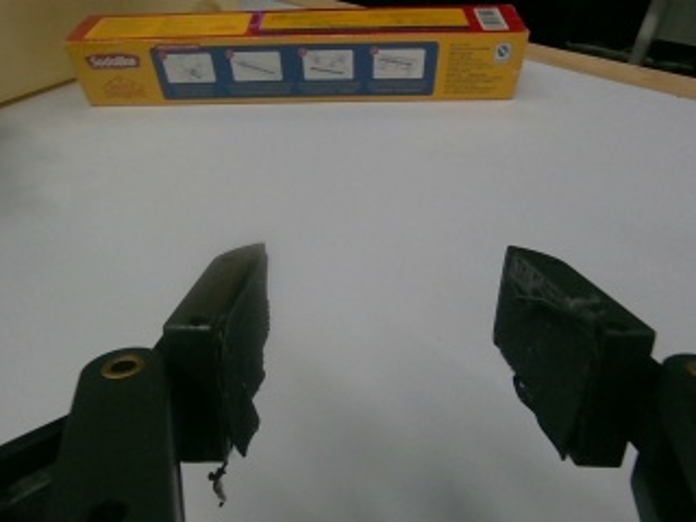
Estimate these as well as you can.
[request] Could you check if pixel <279, 305> is closer to the camera than 500 mm?
[reply] Yep
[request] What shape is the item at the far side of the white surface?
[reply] It's a long, narrow rectangular block shape.
[request] Find out if the box @ <301, 55> is farther than 170 mm from the camera
[reply] Yep
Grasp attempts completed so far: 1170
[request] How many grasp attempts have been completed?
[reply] 1170 grasp attempts have been completed.
[request] Guess how far pixel <207, 405> is from the lens.
[reply] 73 mm
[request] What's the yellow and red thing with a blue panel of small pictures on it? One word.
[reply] Box
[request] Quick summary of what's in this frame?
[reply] Two black gripper fingers are open over a white surface, with a long yellow and red printed box lying at the back.
